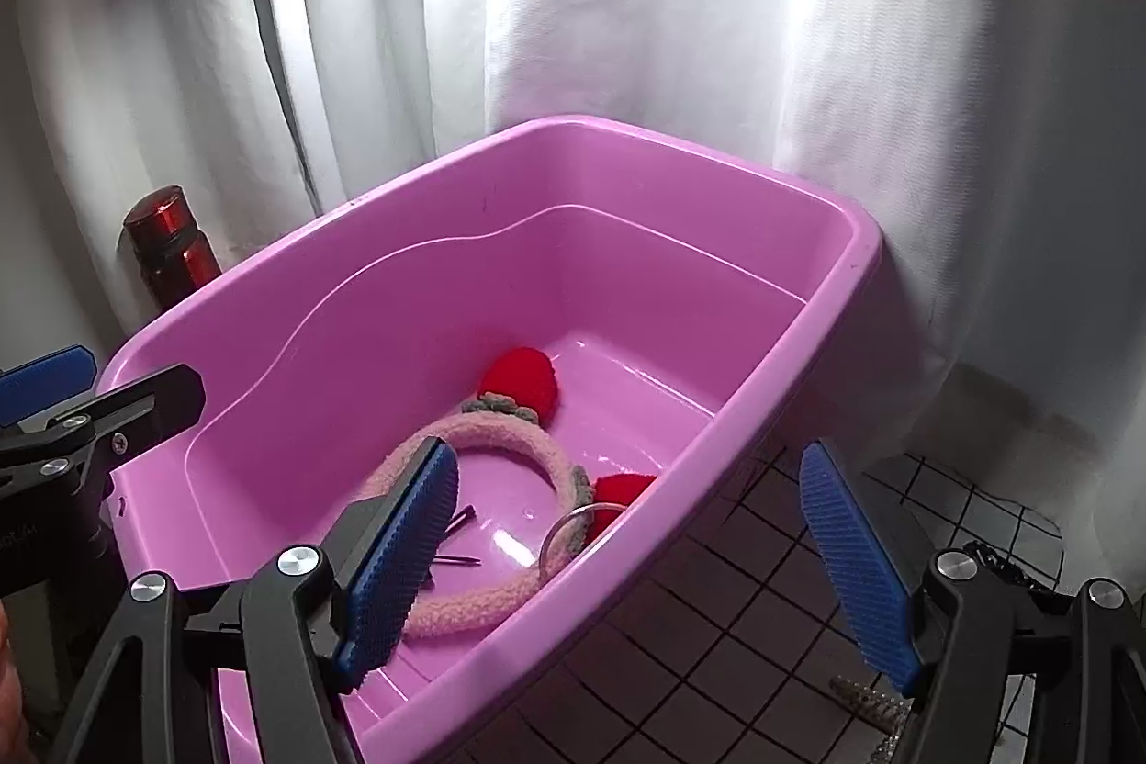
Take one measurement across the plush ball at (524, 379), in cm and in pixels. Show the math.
Real size ≈ 5.5 cm
Edges: (492, 364), (557, 395)
Apparent size = sqrt((557 - 492)^2 + (395 - 364)^2) = 72 px
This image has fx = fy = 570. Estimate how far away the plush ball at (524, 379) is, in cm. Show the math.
Depth = focal length * real size / apparent size = 570 * 5.5 / 72 = 43.5 cm
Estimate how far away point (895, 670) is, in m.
0.061
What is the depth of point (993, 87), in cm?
19.1
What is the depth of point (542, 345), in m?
0.464
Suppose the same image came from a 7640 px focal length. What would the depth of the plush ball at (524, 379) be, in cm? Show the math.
Depth = focal length * real size / apparent size = 7640 * 5.5 / 72 = 583.6 cm
